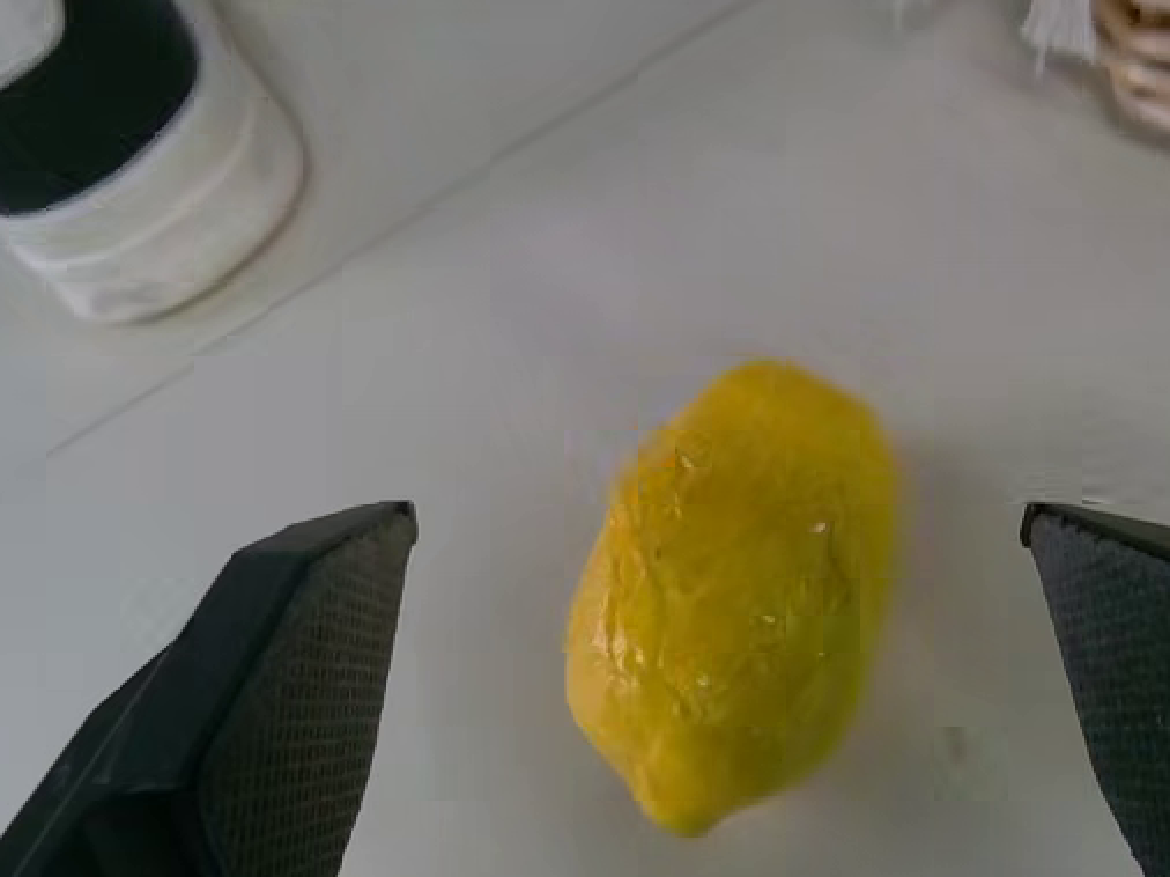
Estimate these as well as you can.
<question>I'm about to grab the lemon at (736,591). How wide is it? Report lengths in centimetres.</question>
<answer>4.5 centimeters</answer>
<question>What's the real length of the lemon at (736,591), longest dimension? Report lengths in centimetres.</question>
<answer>7.3 centimeters</answer>
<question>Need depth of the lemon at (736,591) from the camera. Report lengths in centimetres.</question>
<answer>12.8 centimeters</answer>
